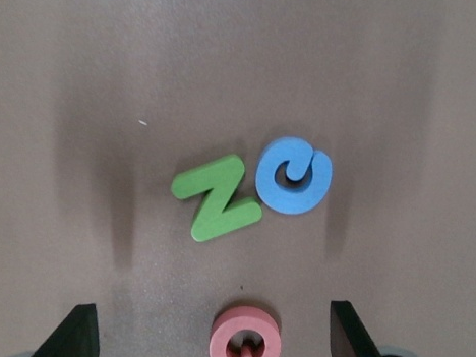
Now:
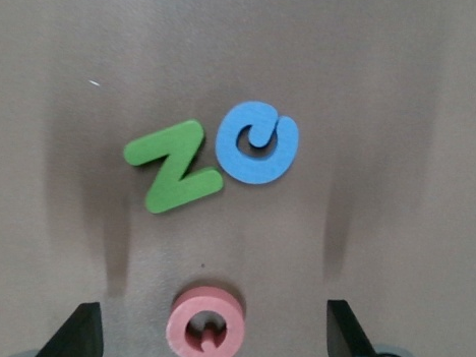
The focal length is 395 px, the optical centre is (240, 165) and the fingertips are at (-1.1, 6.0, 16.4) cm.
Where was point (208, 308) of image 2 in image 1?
[247, 327]
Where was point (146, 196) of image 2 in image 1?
[191, 226]
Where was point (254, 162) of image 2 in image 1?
[291, 194]
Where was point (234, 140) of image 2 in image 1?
[273, 175]
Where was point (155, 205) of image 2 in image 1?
[199, 235]
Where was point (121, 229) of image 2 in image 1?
[166, 255]
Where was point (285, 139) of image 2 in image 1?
[319, 173]
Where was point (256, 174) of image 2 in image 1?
[293, 205]
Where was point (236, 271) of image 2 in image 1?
[272, 291]
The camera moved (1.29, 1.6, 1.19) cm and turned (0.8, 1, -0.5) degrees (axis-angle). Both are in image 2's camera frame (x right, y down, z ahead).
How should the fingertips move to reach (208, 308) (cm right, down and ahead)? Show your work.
Match in image 1: (247, 327)
Lens distortion: small
Without the rotation = (247, 327) rotated by (-0.8, -1, 0.5) degrees = (239, 333)
Parallax in x = 239 − 208 = 31 px
Pixels from centre = 239 − 240 = -1 px
Depth = (focal length × move right − pixels from centre × move ahead) ÷ parallax = (395 × 1.29 − (-1) × 1.19) ÷ 31 = (509.55 − (-1.19)) ÷ 31 = 510.74 ÷ 31 = 16.5 cm
Right of the camera = (x − centre x) × depth ÷ focal length = (208 − 240) × 16.5 ÷ 395 = -1.3 cm
Down from the camera = (y − centre y) × depth ÷ focal length = (308 − 165) × 16.5 ÷ 395 = 6.0 cm
Offset = (right, down, depth) − fingertips = (-1.3, 6.0, 16.5) − (-1.1, 6.0, 16.4) = (-0.2, 0.0, 0.1) cm
Between the fingers? yes
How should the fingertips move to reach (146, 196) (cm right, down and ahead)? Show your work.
Match in image 1: (191, 226)
Lens distortion: small
Without the rotation = (191, 226) rotated by (-0.8, -1, 0.5) degrees = (183, 231)
Parallax in x = 183 − 146 = 37 px
Pixels from centre = 183 − 240 = -57 px
Depth = (focal length × move right − pixels from centre × move ahead) ÷ parallax = (395 × 1.29 − (-57) × 1.19) ÷ 37 = (509.55 − (-67.83)) ÷ 37 = 577.38 ÷ 37 = 15.6 cm
Right of the camera = (x − centre x) × depth ÷ focal length = (146 − 240) × 15.6 ÷ 395 = -3.7 cm
Down from the camera = (y − centre y) × depth ÷ focal length = (196 − 165) × 15.6 ÷ 395 = 1.2 cm
Offset = (right, down, depth) − fingertips = (-3.7, 1.2, 15.6) − (-1.1, 6.0, 16.4) = (-2.6, -4.8, -0.8) cm
Between the fingers? no
